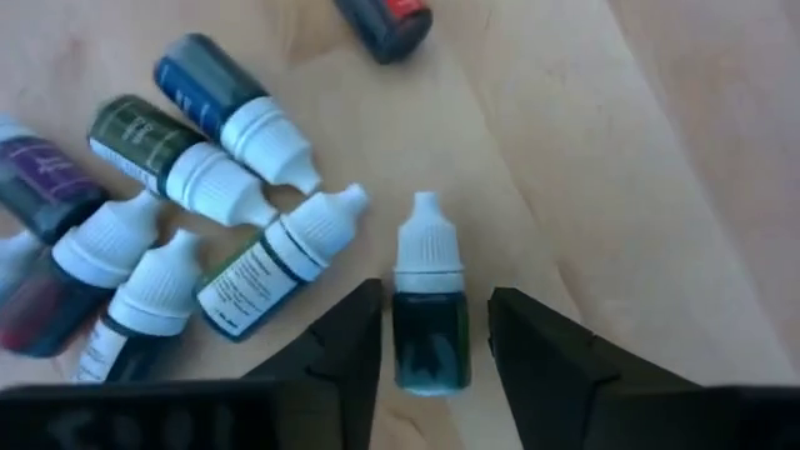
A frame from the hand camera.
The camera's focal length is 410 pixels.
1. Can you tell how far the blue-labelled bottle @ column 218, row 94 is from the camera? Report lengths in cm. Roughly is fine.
I'd estimate 10 cm.
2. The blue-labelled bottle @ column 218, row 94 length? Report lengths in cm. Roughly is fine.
Around 5 cm long.
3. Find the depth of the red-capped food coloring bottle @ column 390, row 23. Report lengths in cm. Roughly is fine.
I'd estimate 10 cm.
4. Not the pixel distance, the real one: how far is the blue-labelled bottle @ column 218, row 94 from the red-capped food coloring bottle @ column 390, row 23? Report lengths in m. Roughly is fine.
approx 0.05 m
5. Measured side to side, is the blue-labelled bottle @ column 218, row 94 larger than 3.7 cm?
no
